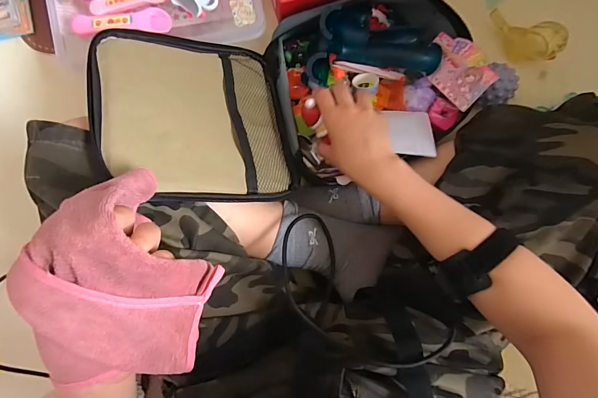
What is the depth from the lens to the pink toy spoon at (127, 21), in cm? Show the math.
Edge pixels: (70, 24), (172, 19)
True size parallel to the image plane ≈ 13.3 cm
Size in pixels = √((172 − 70)² + (24 − 19)²) = 102 px
Focal length ≈ 360 px
Distance = focal length × true size / size in pixels = 360 × 13.3 / 102 = 46.9 cm
